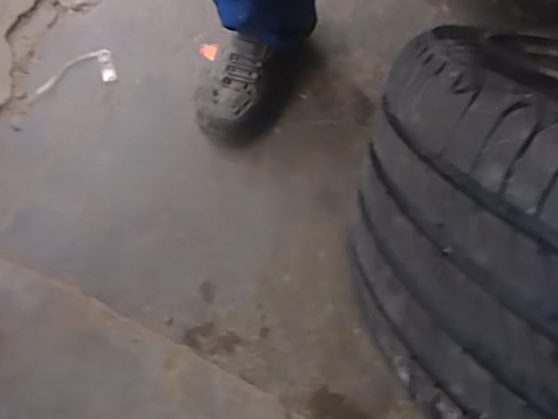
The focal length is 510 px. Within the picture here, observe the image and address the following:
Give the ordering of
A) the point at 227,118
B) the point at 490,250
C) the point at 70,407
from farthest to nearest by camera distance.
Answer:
the point at 227,118
the point at 70,407
the point at 490,250

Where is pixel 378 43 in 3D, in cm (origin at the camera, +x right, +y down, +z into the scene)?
(16.6, -27.4, 84.0)

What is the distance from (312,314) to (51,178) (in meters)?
0.432

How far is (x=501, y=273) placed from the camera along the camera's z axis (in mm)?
270

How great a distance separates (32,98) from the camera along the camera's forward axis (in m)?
0.787

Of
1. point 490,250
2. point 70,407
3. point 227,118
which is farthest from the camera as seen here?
point 227,118

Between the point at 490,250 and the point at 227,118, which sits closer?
the point at 490,250

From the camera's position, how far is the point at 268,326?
69.6 centimetres

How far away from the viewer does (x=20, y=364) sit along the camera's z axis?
2.203ft

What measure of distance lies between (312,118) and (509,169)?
21.41 inches

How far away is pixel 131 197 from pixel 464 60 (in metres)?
0.541

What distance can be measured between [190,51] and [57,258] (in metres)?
0.380

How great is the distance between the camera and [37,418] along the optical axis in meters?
0.650

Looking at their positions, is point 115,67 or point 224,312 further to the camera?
point 115,67

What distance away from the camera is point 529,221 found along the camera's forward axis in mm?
254

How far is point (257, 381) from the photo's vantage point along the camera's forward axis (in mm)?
676

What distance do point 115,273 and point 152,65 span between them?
0.336 m

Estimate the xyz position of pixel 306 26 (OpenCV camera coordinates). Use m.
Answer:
(0.041, -0.274, 0.761)

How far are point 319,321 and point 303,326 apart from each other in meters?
0.022

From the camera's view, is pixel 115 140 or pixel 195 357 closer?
pixel 195 357

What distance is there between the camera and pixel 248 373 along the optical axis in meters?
0.679

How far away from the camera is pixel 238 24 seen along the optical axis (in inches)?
27.73

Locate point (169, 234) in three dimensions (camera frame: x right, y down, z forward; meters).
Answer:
(-0.157, 0.035, 0.732)
